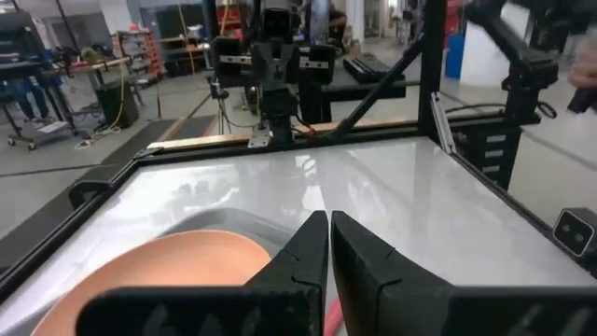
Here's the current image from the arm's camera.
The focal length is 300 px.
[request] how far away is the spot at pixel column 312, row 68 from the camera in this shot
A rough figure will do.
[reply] 66 cm from the camera.
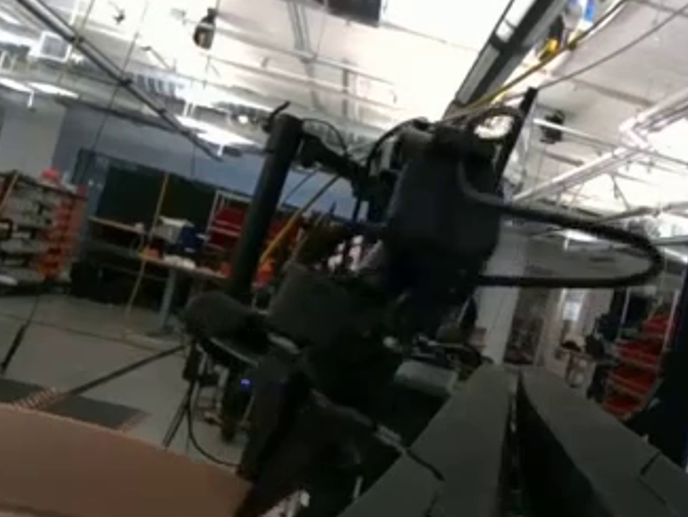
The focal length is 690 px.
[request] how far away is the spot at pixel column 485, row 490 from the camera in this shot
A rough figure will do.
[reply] 6 cm from the camera.
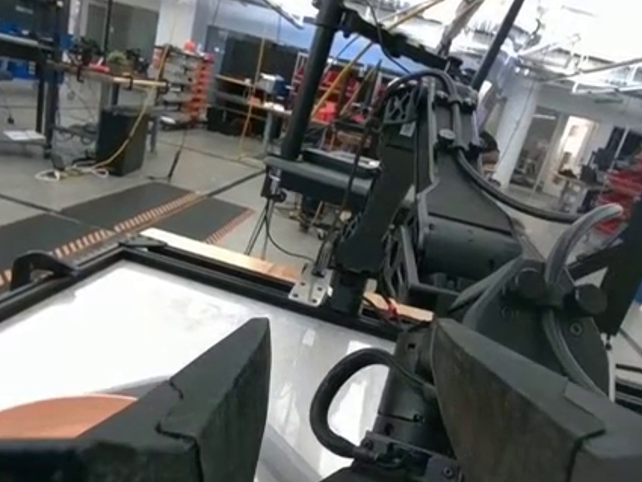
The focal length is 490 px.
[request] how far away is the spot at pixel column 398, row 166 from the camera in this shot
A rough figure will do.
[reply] 52 cm from the camera.
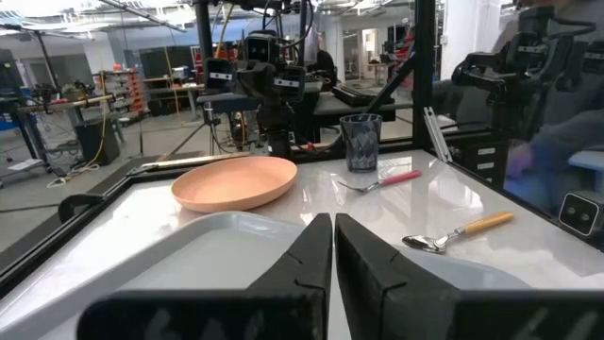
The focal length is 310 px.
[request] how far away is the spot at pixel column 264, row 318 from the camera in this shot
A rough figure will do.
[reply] 4 cm from the camera.
